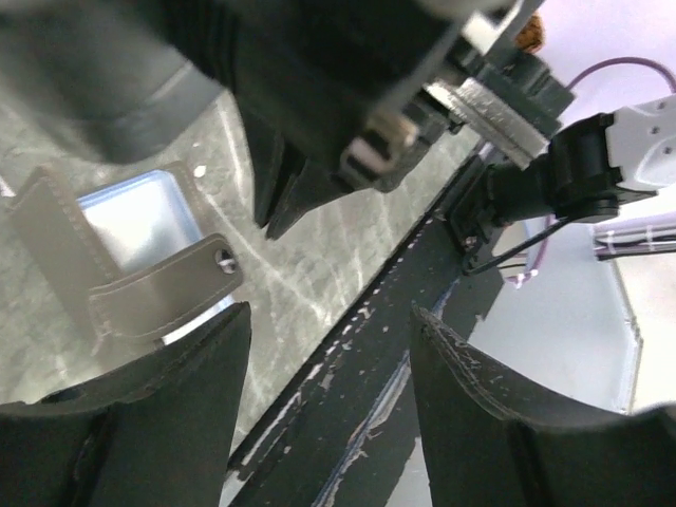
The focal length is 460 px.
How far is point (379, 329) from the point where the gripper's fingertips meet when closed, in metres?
0.20

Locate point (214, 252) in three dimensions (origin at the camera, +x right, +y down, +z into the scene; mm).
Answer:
(-42, 0, 158)

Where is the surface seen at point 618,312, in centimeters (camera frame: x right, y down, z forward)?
(49.2, 10.3, 78.3)

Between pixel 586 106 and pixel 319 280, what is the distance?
1.816 feet

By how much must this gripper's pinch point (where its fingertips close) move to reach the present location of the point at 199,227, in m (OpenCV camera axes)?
(-0.074, -0.033, 0.105)

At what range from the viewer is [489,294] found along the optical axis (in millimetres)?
463

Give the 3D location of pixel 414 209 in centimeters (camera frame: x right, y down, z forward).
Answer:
(6.7, -3.8, 39.9)

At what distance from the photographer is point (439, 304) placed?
0.40m

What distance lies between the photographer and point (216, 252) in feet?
0.52

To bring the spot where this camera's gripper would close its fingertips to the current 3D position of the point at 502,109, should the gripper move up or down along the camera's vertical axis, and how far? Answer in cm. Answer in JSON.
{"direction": "up", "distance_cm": 4.3}

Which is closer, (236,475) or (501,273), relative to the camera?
(236,475)

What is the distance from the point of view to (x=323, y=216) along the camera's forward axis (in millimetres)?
322

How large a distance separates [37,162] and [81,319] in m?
0.07

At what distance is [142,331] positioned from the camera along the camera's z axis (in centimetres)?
14.3

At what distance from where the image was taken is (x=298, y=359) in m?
0.29

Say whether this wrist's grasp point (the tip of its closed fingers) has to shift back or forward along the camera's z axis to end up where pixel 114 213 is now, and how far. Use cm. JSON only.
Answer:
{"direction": "forward", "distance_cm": 6.9}

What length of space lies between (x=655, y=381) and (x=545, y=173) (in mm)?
756

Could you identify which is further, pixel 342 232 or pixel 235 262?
pixel 342 232

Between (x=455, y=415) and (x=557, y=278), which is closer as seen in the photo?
(x=455, y=415)

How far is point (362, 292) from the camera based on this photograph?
351 mm

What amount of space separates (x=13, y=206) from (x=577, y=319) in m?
0.66

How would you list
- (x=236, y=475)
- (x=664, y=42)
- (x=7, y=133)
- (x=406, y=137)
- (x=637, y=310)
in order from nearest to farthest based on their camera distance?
(x=406, y=137) < (x=7, y=133) < (x=236, y=475) < (x=664, y=42) < (x=637, y=310)

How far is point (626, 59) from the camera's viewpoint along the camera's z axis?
585 millimetres

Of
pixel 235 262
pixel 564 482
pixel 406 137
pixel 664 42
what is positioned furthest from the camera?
pixel 664 42

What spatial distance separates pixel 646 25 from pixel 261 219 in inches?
24.32

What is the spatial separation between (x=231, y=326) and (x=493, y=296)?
1.304ft

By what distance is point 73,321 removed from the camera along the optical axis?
0.677 ft
